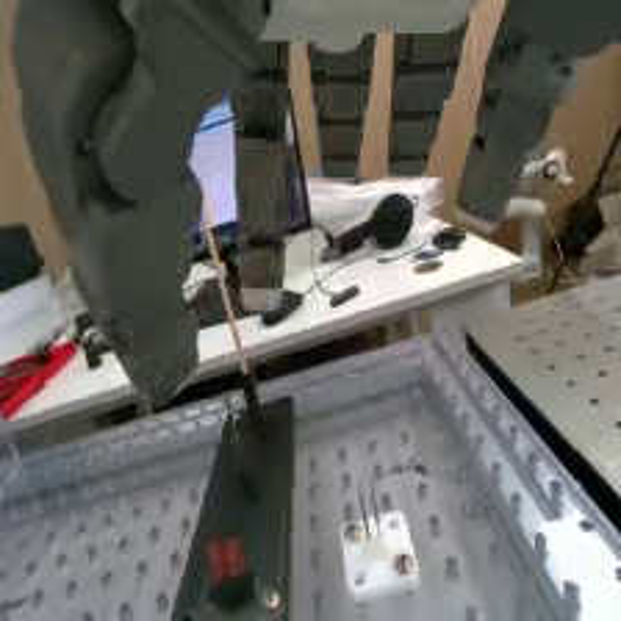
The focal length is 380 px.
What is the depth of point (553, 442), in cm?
27.6
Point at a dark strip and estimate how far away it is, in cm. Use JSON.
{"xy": [250, 486], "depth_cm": 28.7}
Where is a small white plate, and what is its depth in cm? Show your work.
Position in the image: (381, 558)
Opposite edges: (345, 564), (412, 548)
Apparent span = √((412 - 345)² + (564 - 548)²) = 69 px
Physical span ≈ 3.9 cm
Depth = focal length × physical span / apparent span = 380 × 3.9 / 69 = 21.5 cm
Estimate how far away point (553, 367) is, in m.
0.327
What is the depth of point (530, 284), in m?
2.560
